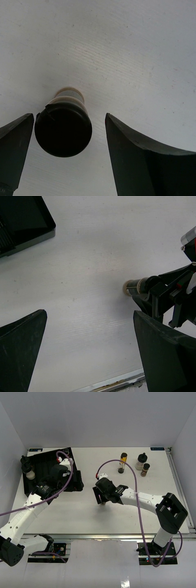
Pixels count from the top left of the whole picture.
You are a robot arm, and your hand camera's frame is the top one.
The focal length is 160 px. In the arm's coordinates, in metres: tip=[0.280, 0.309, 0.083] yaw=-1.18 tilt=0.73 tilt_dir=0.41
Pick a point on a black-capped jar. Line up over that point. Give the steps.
Black-capped jar: at (63, 130)
Where the gripper would land: (68, 118)
Gap right in the image ≈ -0.001 m
Gap up in the image ≈ 0.003 m
Image right, in the arm's axes = (cos(yaw), sin(yaw)) = (cos(-1.18), sin(-1.18)) = (0.381, -0.925)
Image up, in the arm's axes = (-sin(yaw), cos(yaw)) = (0.925, 0.381)
Move = gap right * image right + gap up * image up = -0.001 * (0.381, -0.925) + 0.003 * (0.925, 0.381) = (0.002, 0.002) m
Goal = tip + move = (0.280, 0.309) + (0.002, 0.002) = (0.282, 0.311) m
Length of the move = sqrt(0.002^2 + 0.002^2) = 0.003 m
Lined up to begin with (within 0.02 m)? 0.003 < 0.02, so yes
